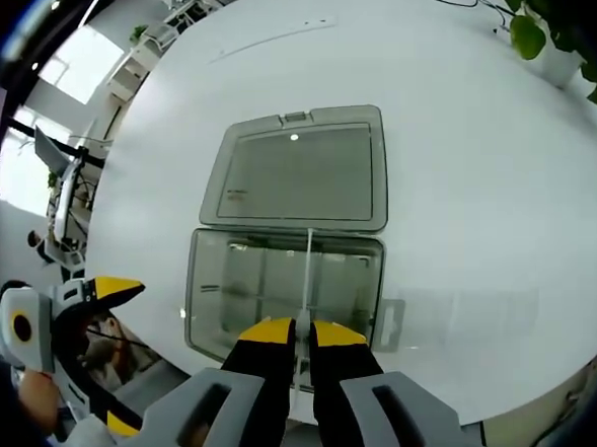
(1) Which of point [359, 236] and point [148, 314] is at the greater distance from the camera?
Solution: point [148, 314]
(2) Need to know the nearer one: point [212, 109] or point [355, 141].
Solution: point [355, 141]
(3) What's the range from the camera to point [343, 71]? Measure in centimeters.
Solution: 22.0
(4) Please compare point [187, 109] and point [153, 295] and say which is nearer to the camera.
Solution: point [153, 295]
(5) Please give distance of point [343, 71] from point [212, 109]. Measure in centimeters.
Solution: 20.6
